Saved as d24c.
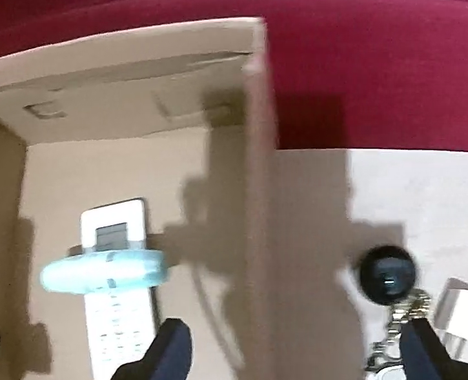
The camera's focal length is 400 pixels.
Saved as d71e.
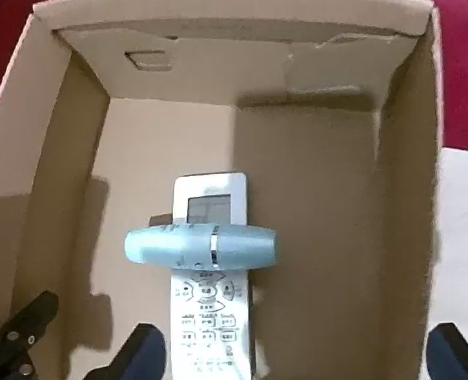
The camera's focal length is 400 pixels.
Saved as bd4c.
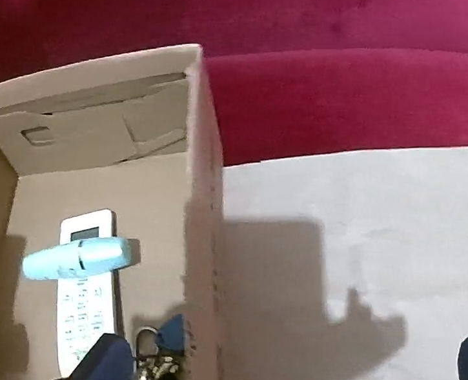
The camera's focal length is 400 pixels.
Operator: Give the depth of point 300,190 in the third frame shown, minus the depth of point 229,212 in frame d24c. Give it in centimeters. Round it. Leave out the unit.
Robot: 5
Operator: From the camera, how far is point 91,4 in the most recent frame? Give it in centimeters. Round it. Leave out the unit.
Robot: 39
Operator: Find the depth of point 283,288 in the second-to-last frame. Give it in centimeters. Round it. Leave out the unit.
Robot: 23
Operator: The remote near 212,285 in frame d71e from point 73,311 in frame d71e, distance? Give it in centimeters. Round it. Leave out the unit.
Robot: 11
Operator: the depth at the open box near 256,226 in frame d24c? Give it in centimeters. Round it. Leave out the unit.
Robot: 15
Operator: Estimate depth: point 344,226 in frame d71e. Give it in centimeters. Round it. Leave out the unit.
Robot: 24
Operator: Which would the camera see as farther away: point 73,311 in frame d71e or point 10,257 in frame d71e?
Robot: point 73,311 in frame d71e
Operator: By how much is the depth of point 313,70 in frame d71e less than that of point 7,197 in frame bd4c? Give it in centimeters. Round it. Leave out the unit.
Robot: 12
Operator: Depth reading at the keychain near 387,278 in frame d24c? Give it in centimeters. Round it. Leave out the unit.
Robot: 21
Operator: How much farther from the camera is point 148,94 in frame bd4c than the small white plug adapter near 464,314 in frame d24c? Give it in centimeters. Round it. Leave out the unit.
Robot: 8
